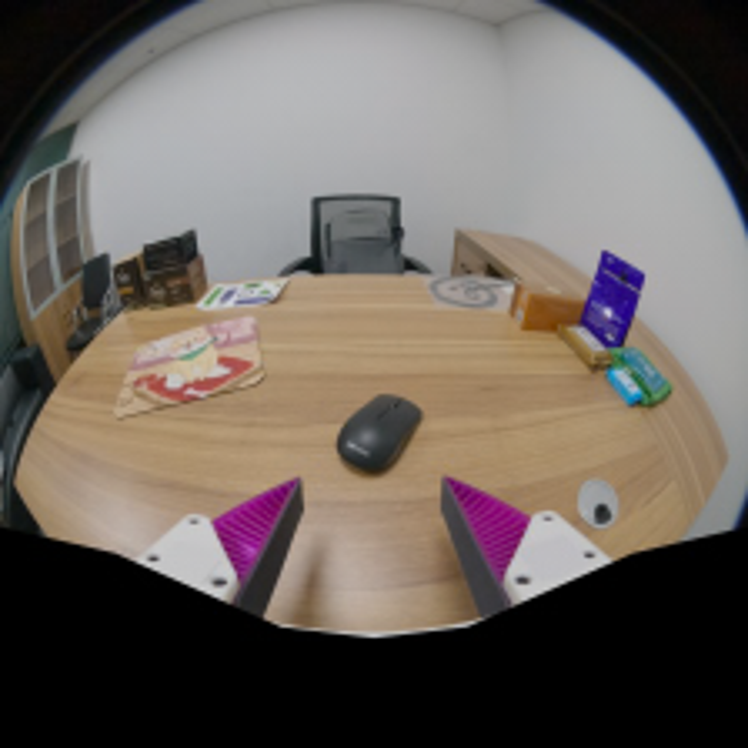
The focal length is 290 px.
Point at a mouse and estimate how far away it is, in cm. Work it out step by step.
Position in the image: (375, 435)
Endpoints: (350, 415), (402, 446)
Size in the image = √((402 − 350)² + (446 − 415)²) = 61 px
Actual size ≈ 6.0 cm
Depth = focal length × actual size / size in the image = 290 × 6.0 / 61 = 28.5 cm
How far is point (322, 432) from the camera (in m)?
0.311
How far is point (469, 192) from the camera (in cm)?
147.4
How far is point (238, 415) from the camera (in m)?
0.323
